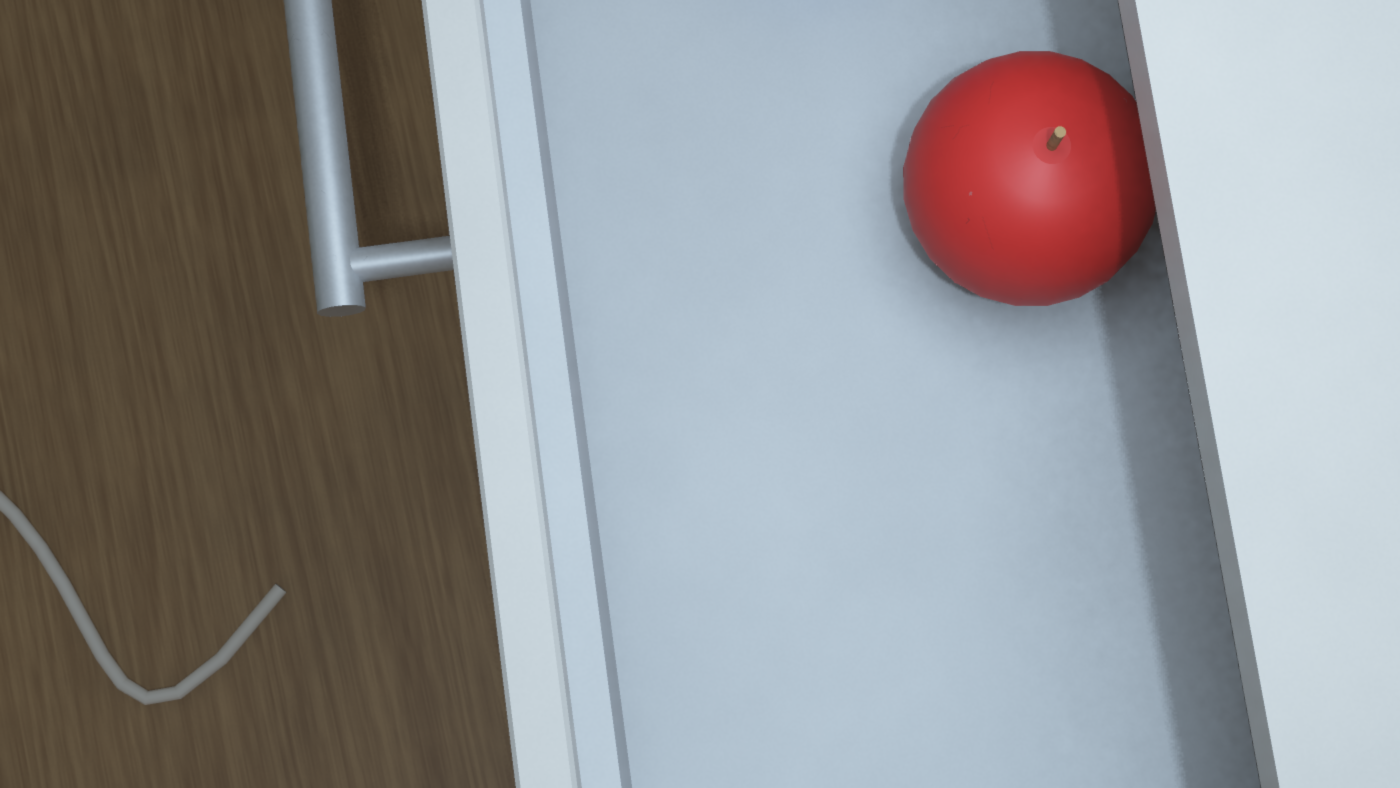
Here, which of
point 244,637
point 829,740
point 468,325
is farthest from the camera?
point 244,637

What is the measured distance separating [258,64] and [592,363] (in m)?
0.403

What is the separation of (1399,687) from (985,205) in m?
0.137

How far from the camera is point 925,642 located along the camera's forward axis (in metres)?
0.475

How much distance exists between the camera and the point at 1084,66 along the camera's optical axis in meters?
0.452

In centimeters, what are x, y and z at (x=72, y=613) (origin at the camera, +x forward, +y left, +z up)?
(78.8, 25.1, -8.8)

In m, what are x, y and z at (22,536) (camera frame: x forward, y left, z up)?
(0.794, 0.273, -0.058)

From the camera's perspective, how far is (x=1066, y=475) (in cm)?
48.2

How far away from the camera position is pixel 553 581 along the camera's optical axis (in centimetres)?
40.0

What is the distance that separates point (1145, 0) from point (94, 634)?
54.0 centimetres

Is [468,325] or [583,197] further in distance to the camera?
[583,197]

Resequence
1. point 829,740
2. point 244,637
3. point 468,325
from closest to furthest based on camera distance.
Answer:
point 468,325 < point 829,740 < point 244,637

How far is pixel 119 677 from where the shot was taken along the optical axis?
30.82 inches

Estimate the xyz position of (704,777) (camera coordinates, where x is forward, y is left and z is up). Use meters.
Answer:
(0.469, -0.001, -0.091)

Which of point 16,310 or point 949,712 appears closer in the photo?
point 949,712

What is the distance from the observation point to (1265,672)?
0.376 meters

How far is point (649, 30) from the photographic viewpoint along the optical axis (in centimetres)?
50.0

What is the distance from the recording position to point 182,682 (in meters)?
0.783

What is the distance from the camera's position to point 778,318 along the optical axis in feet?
1.601

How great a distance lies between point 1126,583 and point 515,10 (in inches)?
7.85

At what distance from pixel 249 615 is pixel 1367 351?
1.697 feet

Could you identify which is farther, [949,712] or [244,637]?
[244,637]

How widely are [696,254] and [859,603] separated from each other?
95 millimetres
